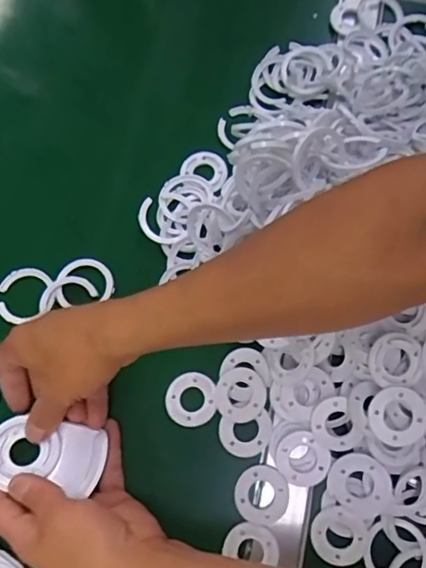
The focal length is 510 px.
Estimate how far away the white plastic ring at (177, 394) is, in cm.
43.3
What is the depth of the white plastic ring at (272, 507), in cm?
41.1
